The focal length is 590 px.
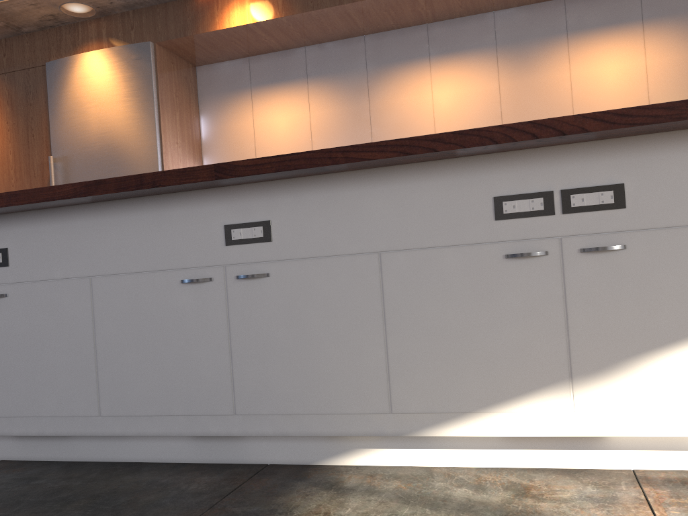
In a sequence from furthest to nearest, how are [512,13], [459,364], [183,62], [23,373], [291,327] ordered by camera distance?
1. [183,62]
2. [512,13]
3. [23,373]
4. [291,327]
5. [459,364]

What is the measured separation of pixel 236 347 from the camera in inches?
75.1

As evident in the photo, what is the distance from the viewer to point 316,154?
67.1 inches

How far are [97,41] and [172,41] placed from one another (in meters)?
0.63

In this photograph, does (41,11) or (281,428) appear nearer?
(281,428)

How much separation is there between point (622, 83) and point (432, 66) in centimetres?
133

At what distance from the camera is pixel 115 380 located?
6.66ft

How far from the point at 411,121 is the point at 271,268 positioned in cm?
288

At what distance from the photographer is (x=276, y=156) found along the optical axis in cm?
174

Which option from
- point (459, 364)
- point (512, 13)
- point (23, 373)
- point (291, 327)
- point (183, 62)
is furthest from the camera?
point (183, 62)

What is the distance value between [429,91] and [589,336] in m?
3.18

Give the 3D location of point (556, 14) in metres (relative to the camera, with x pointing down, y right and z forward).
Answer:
(-1.80, 1.31, 4.17)

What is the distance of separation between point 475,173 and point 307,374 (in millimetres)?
791

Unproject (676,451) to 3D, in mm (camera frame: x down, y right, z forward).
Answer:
(491, 837, 1621)

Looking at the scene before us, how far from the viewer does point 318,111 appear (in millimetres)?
4647

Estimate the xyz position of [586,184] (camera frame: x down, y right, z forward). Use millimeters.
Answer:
(-236, 591, 1622)

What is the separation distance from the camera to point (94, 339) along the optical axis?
80.9 inches

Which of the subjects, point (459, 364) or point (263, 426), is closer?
point (459, 364)

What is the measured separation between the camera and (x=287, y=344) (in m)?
1.86

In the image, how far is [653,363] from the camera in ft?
5.19

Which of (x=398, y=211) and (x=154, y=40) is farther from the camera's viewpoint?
(x=154, y=40)

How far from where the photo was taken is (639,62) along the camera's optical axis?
4.03 m

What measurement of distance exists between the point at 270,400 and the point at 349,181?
28.7 inches
